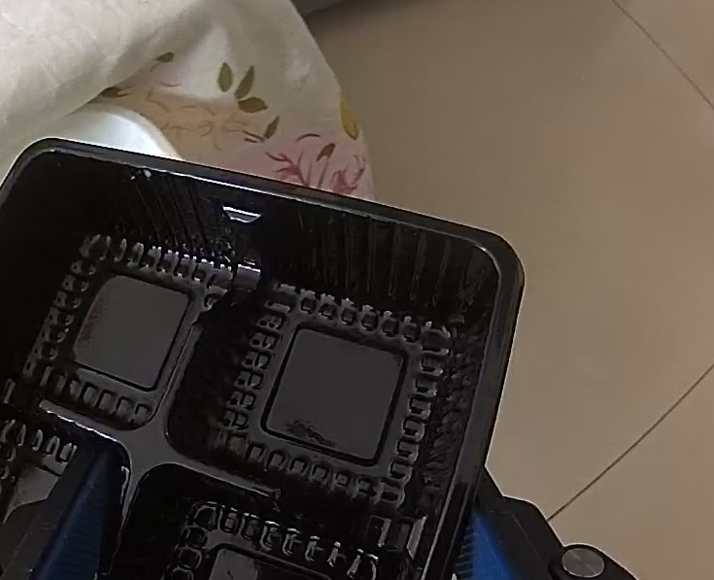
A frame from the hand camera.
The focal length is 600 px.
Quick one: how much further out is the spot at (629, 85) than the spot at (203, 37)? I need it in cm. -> ~43.2 centimeters
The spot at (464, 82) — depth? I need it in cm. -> ~61.3 centimeters
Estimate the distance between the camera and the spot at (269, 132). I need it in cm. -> ~30.3 centimeters
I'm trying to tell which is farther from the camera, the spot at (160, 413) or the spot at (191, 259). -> the spot at (191, 259)
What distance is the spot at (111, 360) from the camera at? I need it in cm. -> ~13.2 centimeters
